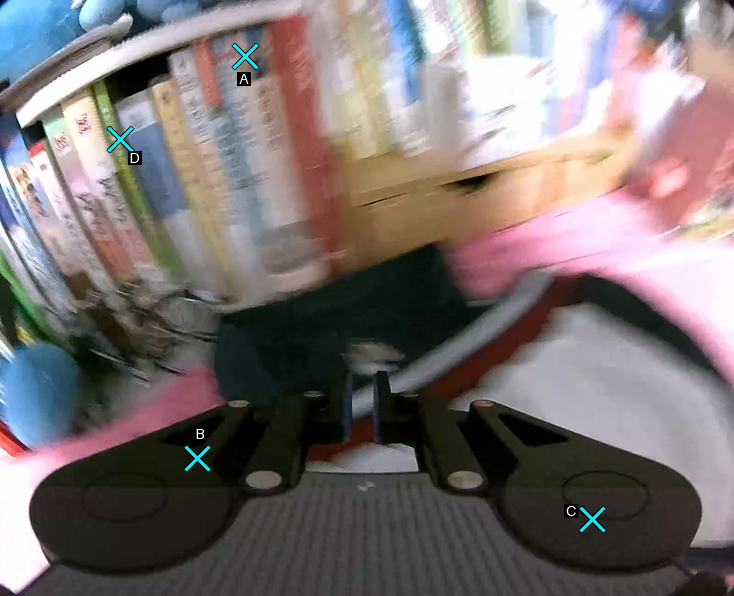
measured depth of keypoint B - 6.5 centimetres
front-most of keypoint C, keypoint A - keypoint C
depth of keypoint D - 17.6 centimetres
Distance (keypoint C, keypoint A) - 29.0 centimetres
